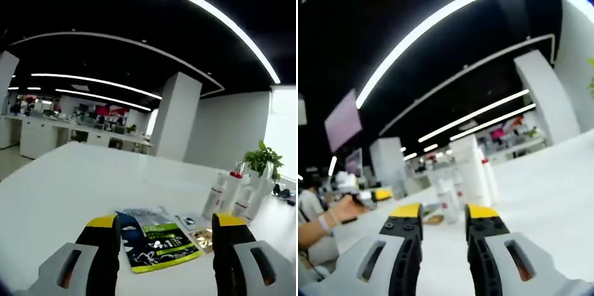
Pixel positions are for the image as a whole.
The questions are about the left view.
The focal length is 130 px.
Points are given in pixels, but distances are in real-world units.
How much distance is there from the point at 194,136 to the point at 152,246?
12.511 ft

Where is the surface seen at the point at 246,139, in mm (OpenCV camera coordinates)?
(1992, -203, 2101)

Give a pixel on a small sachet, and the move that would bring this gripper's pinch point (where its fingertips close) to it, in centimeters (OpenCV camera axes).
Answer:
[202, 238], offset (9.3, 12.5, 8.0)

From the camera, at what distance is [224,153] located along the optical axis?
258.8cm

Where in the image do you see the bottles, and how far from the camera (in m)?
[231, 194], 0.301 m

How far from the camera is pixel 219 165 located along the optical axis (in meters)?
2.66

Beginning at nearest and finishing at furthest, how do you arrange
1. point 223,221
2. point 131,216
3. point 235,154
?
1. point 223,221
2. point 131,216
3. point 235,154

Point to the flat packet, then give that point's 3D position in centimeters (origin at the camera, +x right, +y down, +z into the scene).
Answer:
(154, 239), at (0.7, 16.0, 18.9)

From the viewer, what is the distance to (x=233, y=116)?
8.237 feet

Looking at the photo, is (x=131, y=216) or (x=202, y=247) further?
(x=131, y=216)

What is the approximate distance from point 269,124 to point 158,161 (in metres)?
2.43

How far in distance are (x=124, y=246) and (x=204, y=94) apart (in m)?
3.90

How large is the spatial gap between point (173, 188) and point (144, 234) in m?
0.28

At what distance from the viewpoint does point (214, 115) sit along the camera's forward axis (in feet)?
10.16

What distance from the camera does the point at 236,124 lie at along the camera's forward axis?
2.40 m

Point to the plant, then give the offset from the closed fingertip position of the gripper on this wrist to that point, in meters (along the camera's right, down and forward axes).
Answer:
[260,159], offset (0.834, 0.016, 0.596)

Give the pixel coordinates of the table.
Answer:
(52, 191)

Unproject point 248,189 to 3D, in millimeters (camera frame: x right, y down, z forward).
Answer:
(206, 84, 200)

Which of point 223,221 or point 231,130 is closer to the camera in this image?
point 223,221

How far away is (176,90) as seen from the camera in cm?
277.3

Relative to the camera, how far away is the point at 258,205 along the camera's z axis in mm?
217

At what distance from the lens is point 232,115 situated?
252.8 cm
